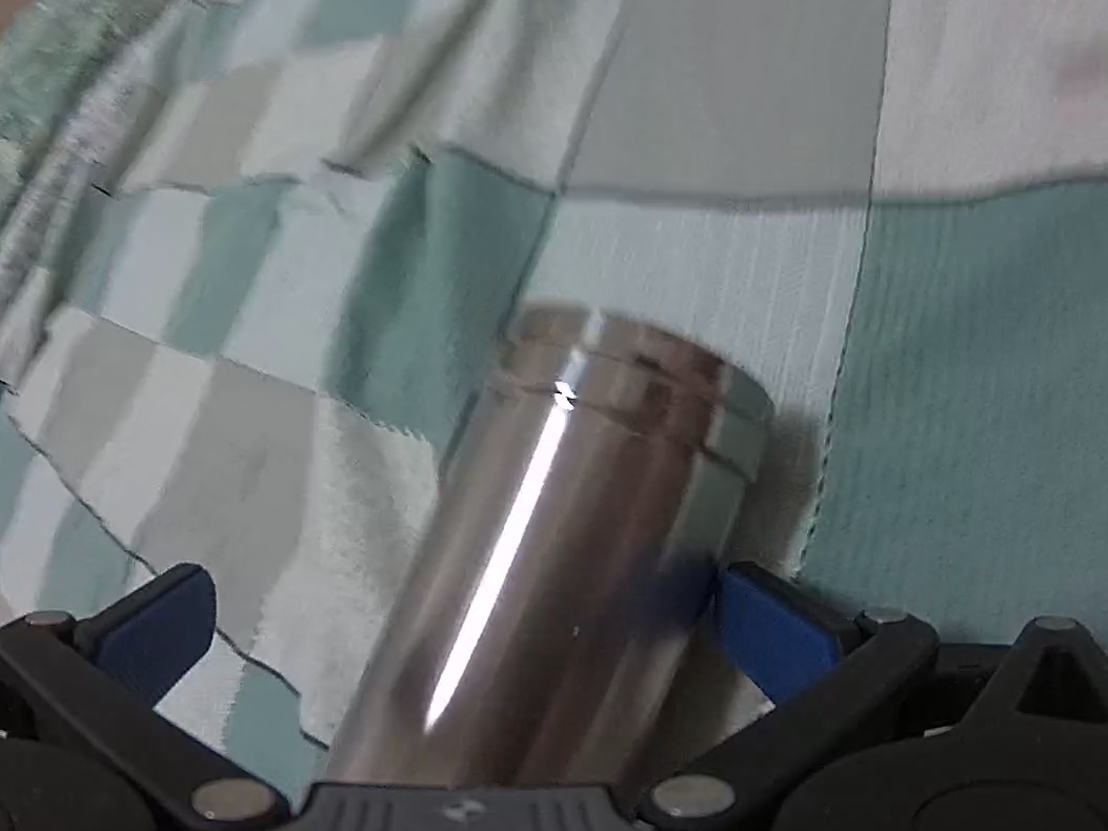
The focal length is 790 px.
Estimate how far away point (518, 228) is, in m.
0.23
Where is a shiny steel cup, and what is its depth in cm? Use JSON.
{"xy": [556, 549], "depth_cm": 11.6}
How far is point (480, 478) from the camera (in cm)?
12.8
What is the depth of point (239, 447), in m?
0.29
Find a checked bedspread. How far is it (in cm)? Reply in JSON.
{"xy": [1050, 360], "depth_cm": 12.0}
